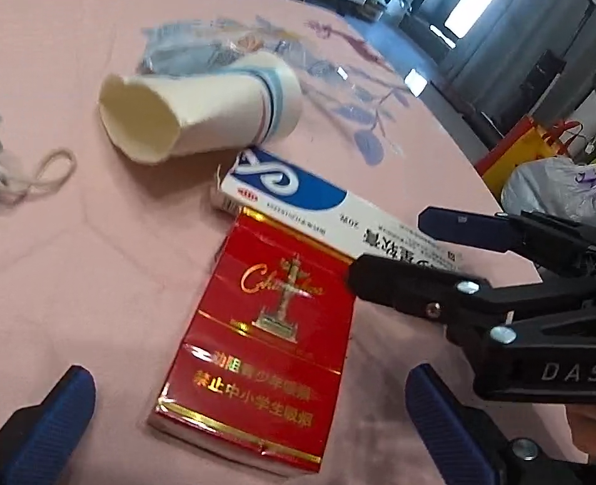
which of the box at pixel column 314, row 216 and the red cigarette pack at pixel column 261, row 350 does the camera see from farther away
the box
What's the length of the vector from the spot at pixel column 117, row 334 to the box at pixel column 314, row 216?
9.6 cm
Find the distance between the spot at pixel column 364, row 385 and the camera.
15.7 cm
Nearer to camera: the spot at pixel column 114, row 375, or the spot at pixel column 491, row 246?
the spot at pixel column 114, row 375
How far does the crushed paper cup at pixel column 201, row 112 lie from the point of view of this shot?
13.2 cm
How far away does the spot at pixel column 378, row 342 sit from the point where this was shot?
17.4 cm
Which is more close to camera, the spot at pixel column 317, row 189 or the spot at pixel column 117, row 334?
the spot at pixel column 117, row 334
